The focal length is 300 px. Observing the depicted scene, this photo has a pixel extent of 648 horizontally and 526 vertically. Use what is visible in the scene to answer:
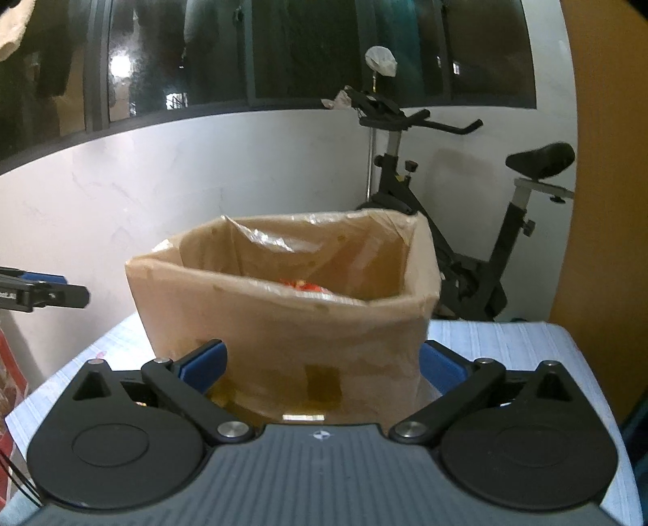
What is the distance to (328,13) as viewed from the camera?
1.311m

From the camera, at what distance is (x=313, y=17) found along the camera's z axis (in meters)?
1.280

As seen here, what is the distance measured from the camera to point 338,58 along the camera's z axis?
1.434 metres

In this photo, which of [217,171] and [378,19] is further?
[378,19]

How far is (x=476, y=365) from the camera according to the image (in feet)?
0.280

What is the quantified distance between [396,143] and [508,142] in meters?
0.470

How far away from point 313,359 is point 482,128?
4.053 feet

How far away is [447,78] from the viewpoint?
1.179 m

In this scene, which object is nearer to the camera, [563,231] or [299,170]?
[563,231]

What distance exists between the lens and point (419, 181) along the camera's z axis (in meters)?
1.415

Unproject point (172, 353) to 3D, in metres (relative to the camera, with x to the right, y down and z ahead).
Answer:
(-0.166, 0.092, 0.300)

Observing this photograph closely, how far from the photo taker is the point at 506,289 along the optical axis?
1.140m

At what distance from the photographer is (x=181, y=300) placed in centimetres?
25.0

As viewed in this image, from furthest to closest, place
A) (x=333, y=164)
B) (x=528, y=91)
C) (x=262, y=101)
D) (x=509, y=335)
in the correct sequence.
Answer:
(x=333, y=164)
(x=262, y=101)
(x=528, y=91)
(x=509, y=335)

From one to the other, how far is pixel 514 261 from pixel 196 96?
157.5 centimetres

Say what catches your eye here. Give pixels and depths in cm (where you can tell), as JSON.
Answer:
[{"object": "cardboard box", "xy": [283, 319], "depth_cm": 21.3}, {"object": "orange snack bag", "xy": [304, 286]}]

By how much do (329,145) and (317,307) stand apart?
54.81 inches

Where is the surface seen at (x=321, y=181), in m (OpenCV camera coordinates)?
(-0.001, -0.437, 1.456)
